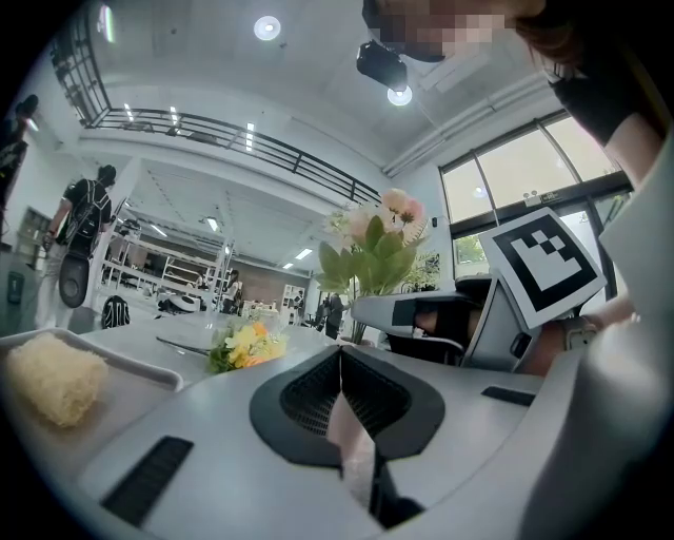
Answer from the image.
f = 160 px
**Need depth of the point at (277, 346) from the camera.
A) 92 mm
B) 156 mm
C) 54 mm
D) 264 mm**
D

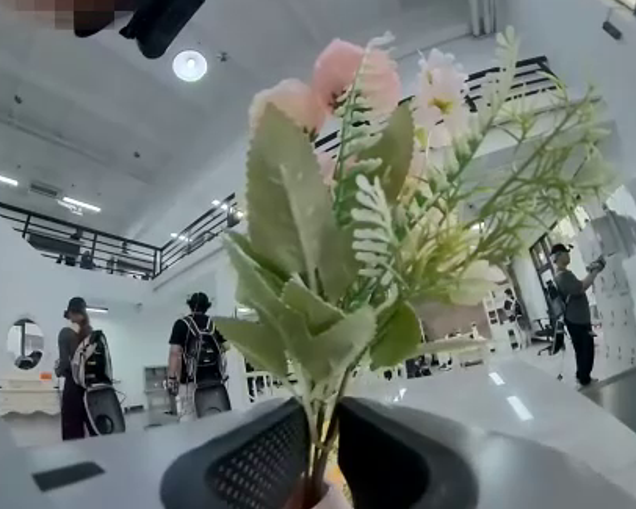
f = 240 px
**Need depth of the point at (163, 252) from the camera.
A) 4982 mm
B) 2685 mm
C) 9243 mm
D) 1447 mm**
A

